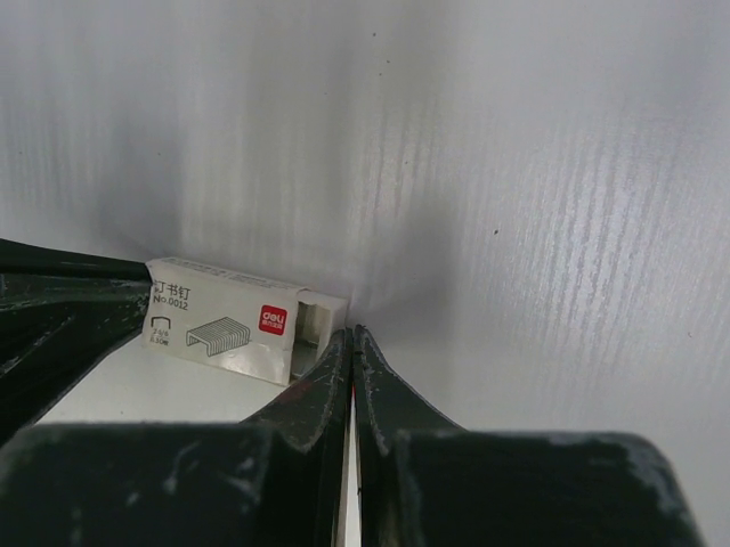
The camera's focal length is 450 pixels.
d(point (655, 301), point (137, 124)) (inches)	7
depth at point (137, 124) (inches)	6
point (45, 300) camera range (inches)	5
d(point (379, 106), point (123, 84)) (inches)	3
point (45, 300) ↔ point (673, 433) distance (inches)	7
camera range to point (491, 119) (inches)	5
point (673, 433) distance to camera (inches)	5
